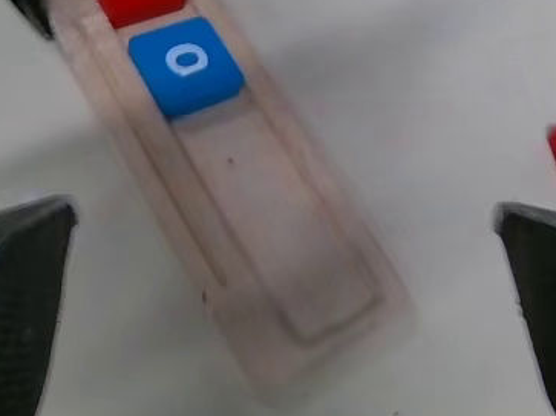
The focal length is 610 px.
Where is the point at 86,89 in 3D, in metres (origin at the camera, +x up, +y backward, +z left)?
(0.044, -0.215, 0.070)

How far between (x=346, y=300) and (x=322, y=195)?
41 millimetres

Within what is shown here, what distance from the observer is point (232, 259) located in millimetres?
204

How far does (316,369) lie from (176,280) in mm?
53

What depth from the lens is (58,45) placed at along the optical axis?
0.732 ft

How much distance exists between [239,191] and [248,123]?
0.03 m

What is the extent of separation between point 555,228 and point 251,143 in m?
0.15

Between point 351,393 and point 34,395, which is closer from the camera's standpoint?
point 34,395

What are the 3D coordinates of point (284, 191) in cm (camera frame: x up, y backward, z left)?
(0.6, -22.4, -0.2)

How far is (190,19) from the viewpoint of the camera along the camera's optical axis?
239 mm

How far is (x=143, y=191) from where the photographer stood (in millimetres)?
205

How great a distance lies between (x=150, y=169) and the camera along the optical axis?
0.21m

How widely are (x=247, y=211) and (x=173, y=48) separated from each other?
0.221 ft

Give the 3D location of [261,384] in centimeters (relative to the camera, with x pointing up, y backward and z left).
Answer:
(-5.5, -19.0, 0.6)

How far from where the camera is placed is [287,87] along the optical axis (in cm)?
24.7

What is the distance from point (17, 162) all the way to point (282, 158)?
96mm

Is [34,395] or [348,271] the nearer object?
[34,395]

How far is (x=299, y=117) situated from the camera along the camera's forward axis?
9.52 inches

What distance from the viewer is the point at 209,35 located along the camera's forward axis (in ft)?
0.75

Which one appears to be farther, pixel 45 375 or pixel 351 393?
pixel 351 393

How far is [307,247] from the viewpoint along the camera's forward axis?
21.8cm
